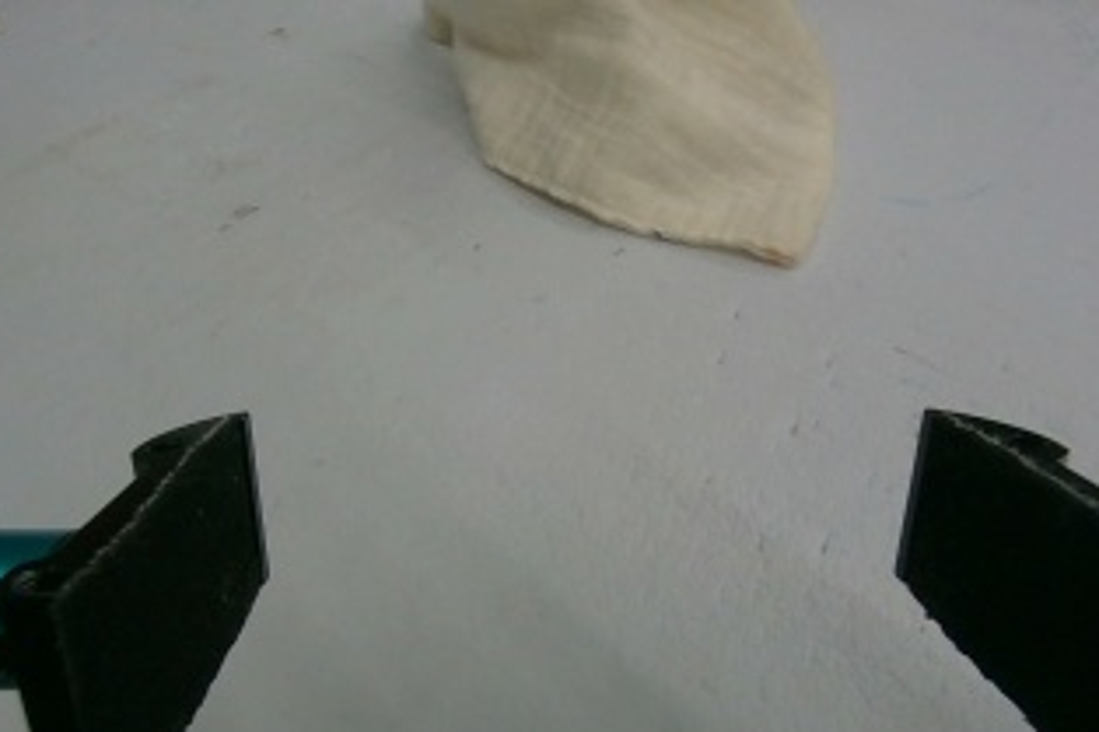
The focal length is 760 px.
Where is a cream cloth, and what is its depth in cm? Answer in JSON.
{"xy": [652, 103], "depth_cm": 24.3}
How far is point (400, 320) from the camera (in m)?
0.217
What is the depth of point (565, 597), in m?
0.158
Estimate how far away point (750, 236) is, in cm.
23.4
